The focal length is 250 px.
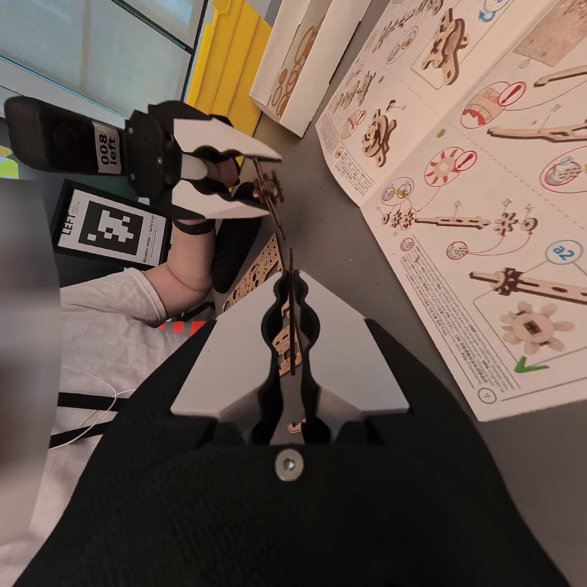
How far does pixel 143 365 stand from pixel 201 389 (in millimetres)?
351

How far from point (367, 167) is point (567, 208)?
117 mm

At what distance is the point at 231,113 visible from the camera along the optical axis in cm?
41.1

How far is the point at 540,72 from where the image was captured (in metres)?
0.113

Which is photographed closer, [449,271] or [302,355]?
[449,271]

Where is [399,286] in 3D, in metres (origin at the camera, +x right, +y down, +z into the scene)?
(0.067, -0.005, 0.156)

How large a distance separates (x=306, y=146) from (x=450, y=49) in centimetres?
16.4

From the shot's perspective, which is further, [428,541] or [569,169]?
[569,169]

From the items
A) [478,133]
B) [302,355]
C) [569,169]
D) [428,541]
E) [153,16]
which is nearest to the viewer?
[428,541]

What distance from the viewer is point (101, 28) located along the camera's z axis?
183.7cm

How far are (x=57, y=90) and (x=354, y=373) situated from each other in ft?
10.121

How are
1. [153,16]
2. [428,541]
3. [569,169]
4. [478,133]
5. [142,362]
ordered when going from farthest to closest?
1. [153,16]
2. [142,362]
3. [478,133]
4. [569,169]
5. [428,541]

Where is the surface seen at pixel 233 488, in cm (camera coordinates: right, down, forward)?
(-1.1, 3.7, 4.7)

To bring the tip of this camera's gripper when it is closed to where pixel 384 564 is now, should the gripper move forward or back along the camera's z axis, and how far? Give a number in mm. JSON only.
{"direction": "back", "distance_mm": 115}

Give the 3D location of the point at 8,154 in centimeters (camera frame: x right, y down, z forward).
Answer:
(-134.0, -65.2, 115.9)

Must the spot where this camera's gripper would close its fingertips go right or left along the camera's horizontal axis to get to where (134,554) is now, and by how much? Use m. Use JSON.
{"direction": "left", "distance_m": 0.024}

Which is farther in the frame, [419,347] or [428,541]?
[419,347]

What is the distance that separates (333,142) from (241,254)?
207 millimetres

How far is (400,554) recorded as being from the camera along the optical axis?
0.039 m

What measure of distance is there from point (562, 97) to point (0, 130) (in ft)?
5.553

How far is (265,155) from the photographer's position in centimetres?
19.6

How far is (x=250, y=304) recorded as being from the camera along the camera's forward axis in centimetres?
10.4

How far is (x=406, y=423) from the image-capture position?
0.201ft

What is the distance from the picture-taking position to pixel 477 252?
0.123m

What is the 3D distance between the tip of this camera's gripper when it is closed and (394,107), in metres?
0.131

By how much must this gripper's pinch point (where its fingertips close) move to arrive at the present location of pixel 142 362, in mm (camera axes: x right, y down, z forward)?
(-217, 113, 204)

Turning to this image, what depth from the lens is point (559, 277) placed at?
3.85 inches
